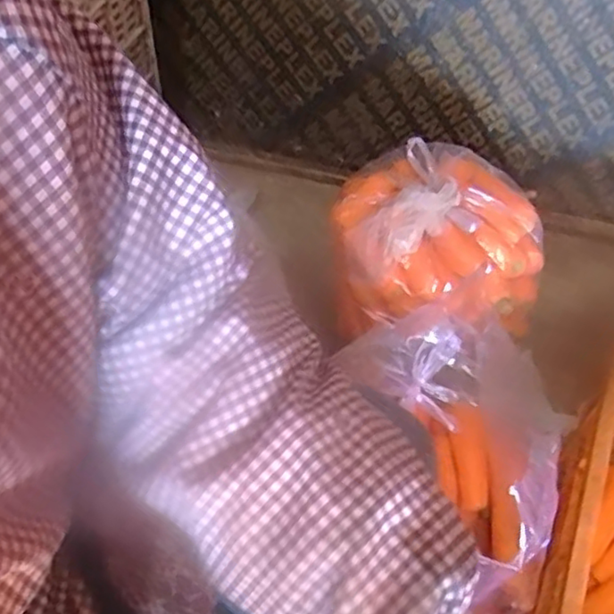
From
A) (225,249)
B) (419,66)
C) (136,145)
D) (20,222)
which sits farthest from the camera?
(419,66)

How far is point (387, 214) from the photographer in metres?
0.70

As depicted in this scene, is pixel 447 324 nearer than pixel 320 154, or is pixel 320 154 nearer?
pixel 447 324

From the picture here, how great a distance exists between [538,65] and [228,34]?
514mm

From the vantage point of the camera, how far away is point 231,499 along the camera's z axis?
0.891 feet

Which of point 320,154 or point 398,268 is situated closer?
point 398,268

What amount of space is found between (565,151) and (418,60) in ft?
0.90

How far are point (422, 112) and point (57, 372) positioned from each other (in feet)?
3.00

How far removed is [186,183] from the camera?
0.28 m

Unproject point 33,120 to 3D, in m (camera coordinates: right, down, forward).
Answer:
(-0.087, -0.059, 0.201)

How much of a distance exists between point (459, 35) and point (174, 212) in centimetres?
81.8

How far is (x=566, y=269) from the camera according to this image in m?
1.03

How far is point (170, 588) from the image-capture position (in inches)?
14.29

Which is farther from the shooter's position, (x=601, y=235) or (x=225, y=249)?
(x=601, y=235)

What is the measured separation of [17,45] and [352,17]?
2.978 feet

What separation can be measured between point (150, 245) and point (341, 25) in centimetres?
86.2

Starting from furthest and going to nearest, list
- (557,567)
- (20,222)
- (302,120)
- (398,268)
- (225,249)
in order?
(302,120) > (398,268) > (557,567) > (225,249) > (20,222)

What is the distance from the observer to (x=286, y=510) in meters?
0.27

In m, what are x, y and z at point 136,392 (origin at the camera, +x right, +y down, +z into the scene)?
(-0.080, 0.040, 0.297)

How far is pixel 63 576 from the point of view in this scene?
36.1cm

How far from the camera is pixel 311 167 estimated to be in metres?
1.17

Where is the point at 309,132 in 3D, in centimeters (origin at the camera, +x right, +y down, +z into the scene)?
(0.4, -31.7, 115.2)

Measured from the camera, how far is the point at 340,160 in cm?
115.1
